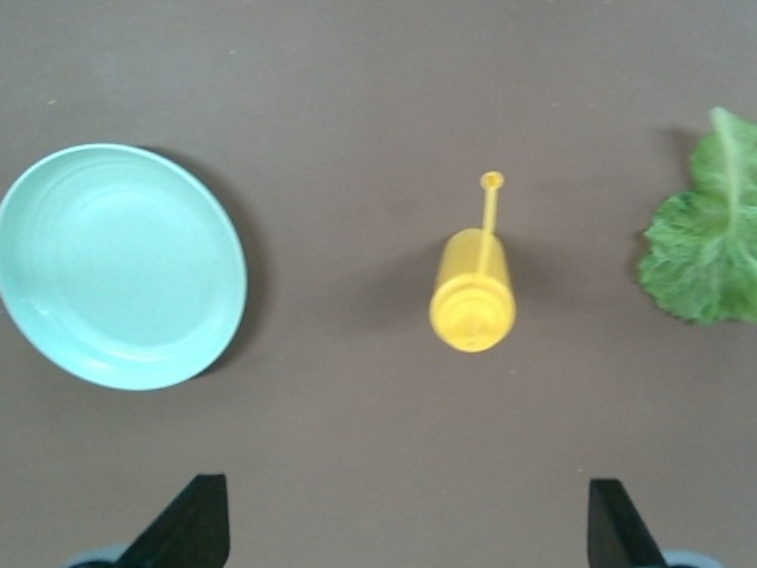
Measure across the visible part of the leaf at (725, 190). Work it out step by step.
True size ≈ 16.0 cm
Opposite edges: (704, 322), (738, 117)
Size in the image = √((738 − 704)² + (322 − 117)²) = 208 px
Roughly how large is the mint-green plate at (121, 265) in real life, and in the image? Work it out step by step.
True size ≈ 19.7 cm
Opposite edges: (25, 172), (213, 359)
Size in the image = √((213 − 25)² + (359 − 172)²) = 265 px
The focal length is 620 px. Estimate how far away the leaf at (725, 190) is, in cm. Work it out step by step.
Distance = focal length × true size / size in the image = 620 × 16.0 / 208 = 47.7 cm
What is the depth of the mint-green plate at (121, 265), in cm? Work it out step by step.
Distance = focal length × true size / size in the image = 620 × 19.7 / 265 = 46.1 cm
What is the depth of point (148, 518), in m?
0.56
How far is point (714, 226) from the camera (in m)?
0.46
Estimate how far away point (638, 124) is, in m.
0.46
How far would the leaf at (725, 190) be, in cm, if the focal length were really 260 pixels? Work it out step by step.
Distance = focal length × true size / size in the image = 260 × 16.0 / 208 = 20.0 cm
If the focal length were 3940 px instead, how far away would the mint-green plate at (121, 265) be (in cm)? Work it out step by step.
Distance = focal length × true size / size in the image = 3940 × 19.7 / 265 = 292.9 cm
